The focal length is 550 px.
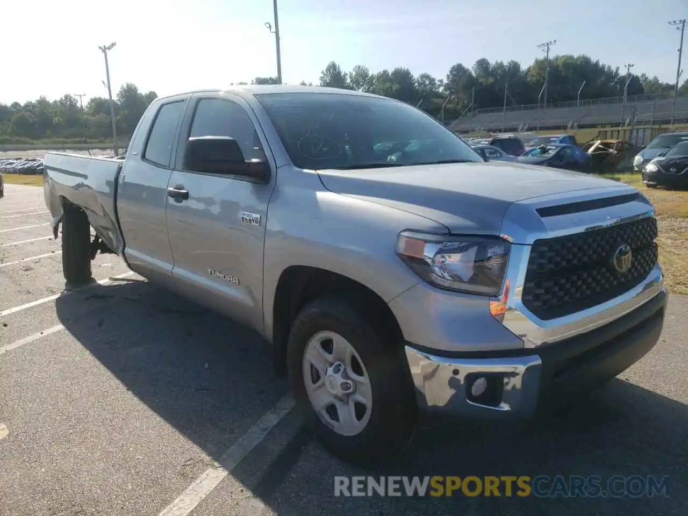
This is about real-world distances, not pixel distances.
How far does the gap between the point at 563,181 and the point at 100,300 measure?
4.82 meters

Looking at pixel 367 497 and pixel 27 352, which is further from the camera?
pixel 27 352

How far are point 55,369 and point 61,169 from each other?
2.69 metres

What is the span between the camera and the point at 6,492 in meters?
2.73

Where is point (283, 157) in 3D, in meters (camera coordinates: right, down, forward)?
(-0.35, -0.58, 3.19)

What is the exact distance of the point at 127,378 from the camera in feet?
13.0

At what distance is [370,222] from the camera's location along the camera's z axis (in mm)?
2543

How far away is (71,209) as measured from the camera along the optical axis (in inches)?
236

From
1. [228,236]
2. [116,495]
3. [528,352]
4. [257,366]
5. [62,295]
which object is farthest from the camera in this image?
[62,295]

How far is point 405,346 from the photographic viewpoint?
7.87 feet

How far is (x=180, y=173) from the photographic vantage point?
394 centimetres

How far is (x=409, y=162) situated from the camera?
346cm

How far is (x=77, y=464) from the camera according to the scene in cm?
293

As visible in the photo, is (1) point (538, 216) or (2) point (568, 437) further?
(2) point (568, 437)

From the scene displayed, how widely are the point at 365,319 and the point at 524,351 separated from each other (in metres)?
0.70

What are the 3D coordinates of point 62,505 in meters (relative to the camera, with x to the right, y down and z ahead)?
(-1.33, 1.17, 2.62)

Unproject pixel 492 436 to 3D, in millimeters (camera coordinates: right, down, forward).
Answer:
(836, 1006, 3131)

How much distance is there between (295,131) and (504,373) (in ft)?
6.35

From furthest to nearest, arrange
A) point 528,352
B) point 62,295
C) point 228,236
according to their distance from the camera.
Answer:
point 62,295
point 228,236
point 528,352

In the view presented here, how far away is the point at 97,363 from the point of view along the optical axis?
423cm

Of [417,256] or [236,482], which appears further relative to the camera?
[236,482]

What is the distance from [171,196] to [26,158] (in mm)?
69974

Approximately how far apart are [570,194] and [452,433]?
4.87 ft
